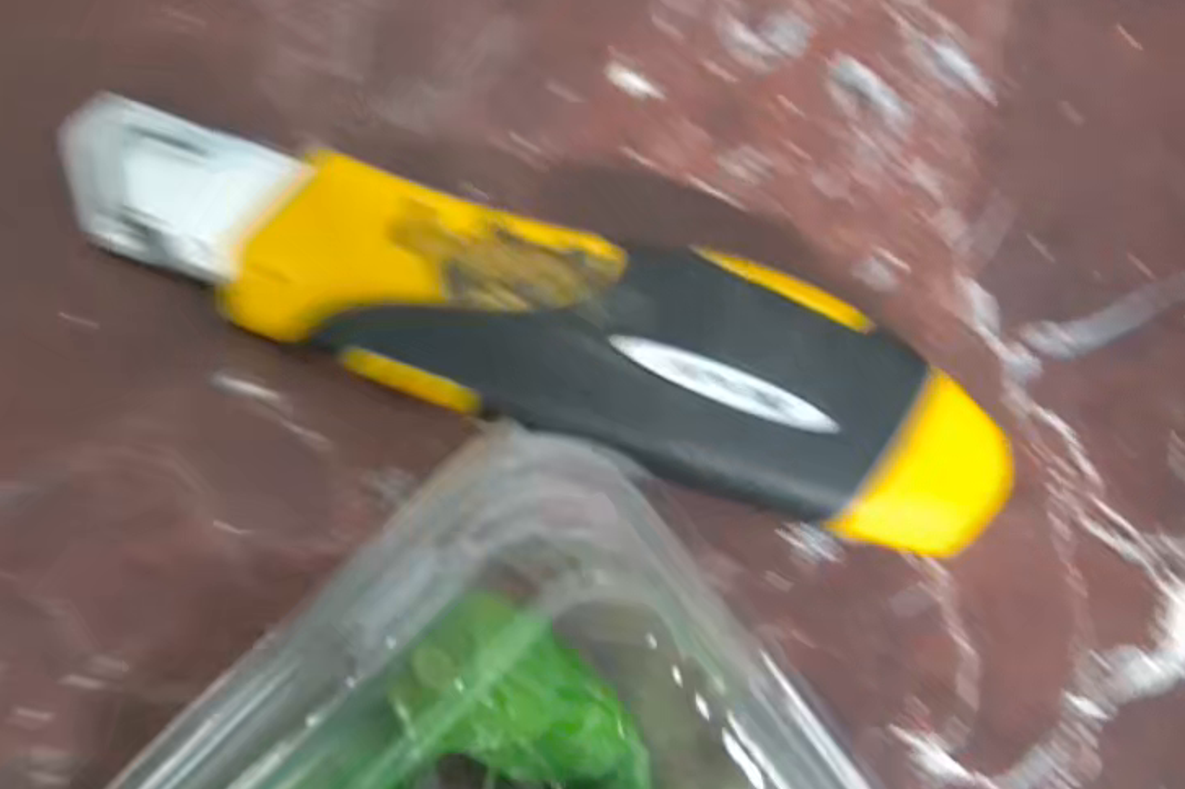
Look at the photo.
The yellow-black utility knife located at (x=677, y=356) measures 2.9 cm across.
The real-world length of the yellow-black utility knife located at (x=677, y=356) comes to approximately 16.2 cm.
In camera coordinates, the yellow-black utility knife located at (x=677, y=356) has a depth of 17.2 cm.
